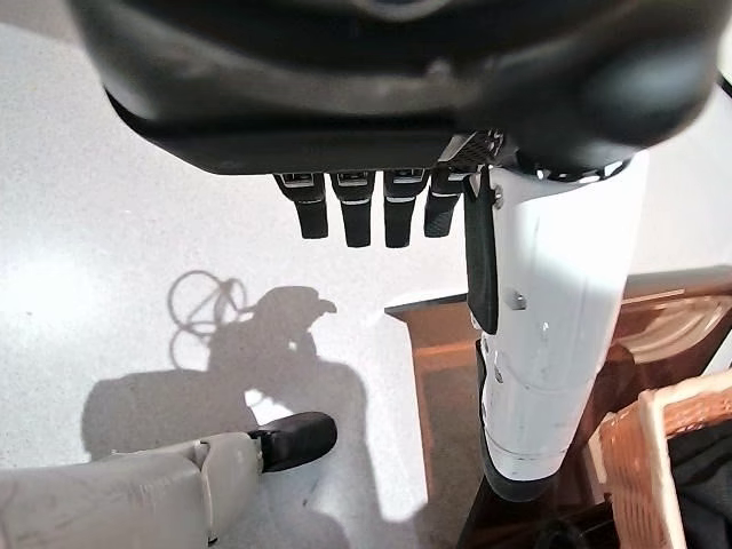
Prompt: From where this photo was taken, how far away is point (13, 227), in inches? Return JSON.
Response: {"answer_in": 20.1}

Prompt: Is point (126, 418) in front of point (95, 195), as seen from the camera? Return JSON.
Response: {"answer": true}

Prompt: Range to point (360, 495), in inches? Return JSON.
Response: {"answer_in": 20.7}

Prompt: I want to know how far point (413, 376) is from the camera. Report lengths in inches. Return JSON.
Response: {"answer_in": 24.0}

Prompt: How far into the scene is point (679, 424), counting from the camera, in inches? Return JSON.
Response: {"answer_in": 12.1}

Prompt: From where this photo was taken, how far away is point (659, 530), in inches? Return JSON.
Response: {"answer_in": 8.6}

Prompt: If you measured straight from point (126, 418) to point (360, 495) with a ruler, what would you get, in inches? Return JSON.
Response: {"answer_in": 13.1}

